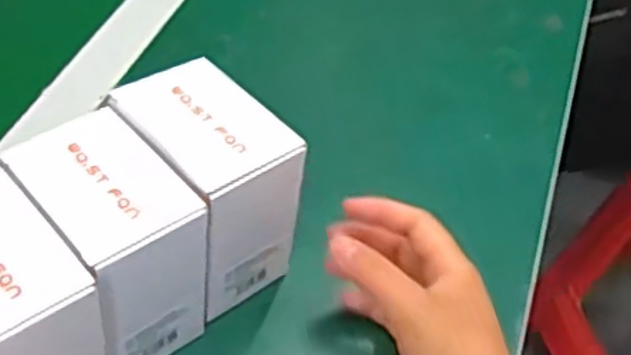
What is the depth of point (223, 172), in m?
0.42
